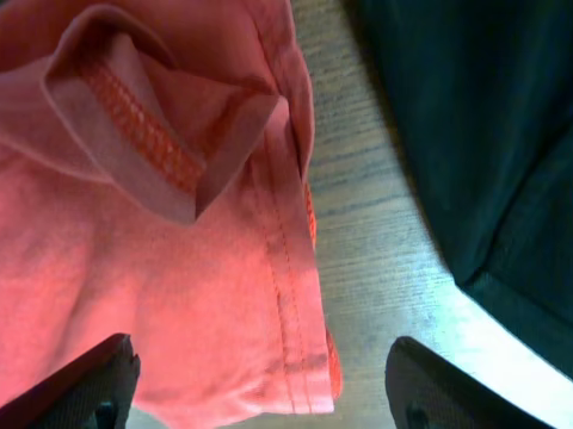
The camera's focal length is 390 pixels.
The spot at (130, 374) appears at a camera distance of 91 mm.
Along the camera's viewing axis, the spot at (124, 156) is 99 mm out.
The photo places the spot at (500, 314) at a depth of 141 mm.
The estimated depth of the spot at (256, 101) from the camera is 117 mm.
